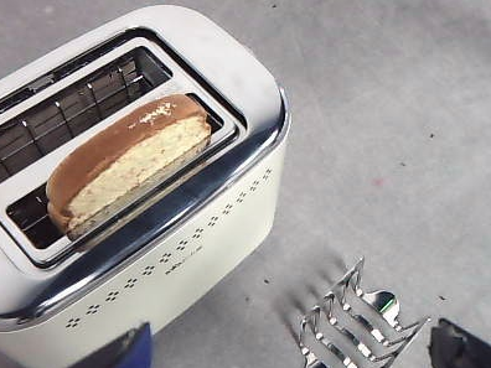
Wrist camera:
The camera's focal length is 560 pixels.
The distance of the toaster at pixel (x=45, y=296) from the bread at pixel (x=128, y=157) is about 9 cm.
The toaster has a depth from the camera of 32 cm.
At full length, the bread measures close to 10 cm.
